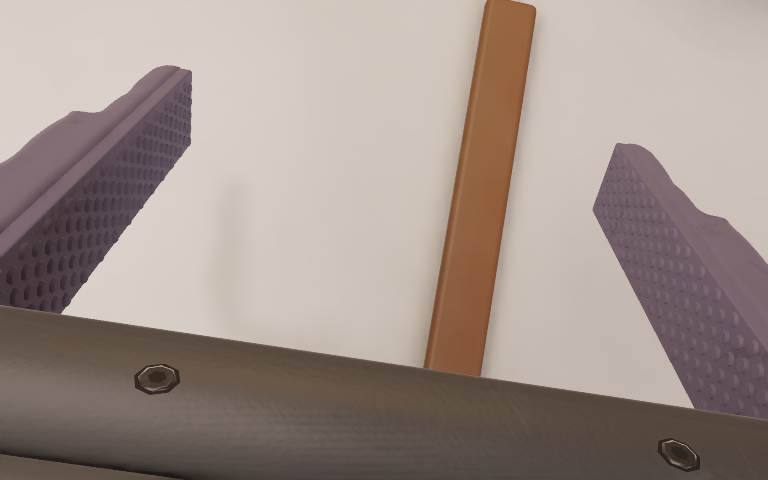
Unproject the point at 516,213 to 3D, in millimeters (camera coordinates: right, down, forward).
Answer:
(54, -11, 271)

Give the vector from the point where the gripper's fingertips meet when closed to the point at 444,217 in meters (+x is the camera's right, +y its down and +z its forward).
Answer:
(0.019, 0.021, 0.062)

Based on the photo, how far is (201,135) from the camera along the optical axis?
26.4 centimetres

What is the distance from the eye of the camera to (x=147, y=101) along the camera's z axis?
169 mm

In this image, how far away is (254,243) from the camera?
259mm

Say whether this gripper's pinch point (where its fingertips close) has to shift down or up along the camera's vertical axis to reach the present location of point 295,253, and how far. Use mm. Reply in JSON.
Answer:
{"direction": "down", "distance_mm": 35}

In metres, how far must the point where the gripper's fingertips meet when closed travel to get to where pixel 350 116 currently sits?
0.071

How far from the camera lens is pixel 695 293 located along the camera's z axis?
144mm

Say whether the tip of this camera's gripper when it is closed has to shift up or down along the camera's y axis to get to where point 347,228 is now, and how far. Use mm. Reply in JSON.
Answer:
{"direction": "down", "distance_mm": 25}

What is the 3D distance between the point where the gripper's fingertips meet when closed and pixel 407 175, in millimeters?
64

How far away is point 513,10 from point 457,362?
0.146 metres

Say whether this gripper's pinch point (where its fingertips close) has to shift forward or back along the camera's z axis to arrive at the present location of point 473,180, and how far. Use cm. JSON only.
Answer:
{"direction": "forward", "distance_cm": 5.7}

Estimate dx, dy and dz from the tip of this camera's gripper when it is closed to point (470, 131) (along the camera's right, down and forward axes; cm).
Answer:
(2.9, -1.3, 6.1)

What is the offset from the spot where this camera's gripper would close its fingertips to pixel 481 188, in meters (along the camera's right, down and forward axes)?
(0.033, 0.010, 0.057)

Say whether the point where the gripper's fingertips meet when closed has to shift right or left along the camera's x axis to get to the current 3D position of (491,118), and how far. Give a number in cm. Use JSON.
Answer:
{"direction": "right", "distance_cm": 3.8}

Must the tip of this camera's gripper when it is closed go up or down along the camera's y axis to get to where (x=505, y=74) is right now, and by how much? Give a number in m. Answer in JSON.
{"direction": "up", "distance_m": 0.037}

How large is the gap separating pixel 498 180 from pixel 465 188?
0.045 ft

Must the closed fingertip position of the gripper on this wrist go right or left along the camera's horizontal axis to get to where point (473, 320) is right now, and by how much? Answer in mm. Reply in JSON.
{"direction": "right", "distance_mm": 29}

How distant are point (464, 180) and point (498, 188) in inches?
0.55

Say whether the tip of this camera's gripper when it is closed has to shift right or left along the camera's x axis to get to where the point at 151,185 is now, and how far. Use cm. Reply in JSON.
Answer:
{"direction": "left", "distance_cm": 6.6}
